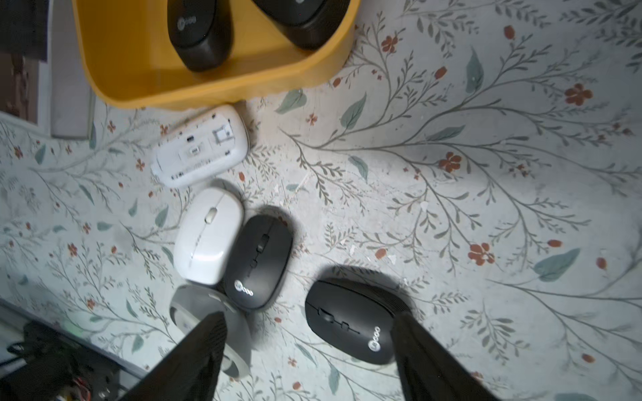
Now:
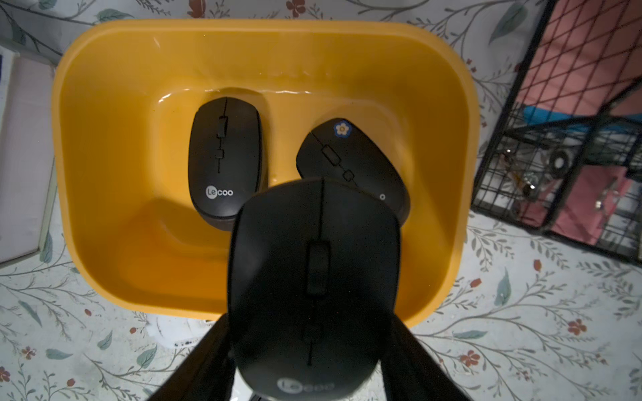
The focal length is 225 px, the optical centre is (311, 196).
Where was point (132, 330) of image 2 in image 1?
[150, 194]
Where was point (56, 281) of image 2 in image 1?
[99, 163]
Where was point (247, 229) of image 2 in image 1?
moved
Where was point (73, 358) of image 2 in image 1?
[114, 228]
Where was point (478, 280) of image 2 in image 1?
[442, 68]
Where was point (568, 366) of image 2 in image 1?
[574, 146]
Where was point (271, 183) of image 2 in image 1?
[235, 29]
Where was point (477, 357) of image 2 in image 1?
[457, 158]
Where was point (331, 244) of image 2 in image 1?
moved
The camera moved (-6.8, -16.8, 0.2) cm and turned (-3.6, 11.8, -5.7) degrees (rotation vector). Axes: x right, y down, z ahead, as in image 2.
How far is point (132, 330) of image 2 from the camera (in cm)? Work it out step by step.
Match in image 1: (150, 194)
Lens distortion: small, but non-square pixels can throw off triangulation
Depth ≈ 22.8 cm
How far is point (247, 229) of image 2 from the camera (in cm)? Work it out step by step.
Match in image 1: it moved, so can't triangulate
Depth ≈ 7.0 cm
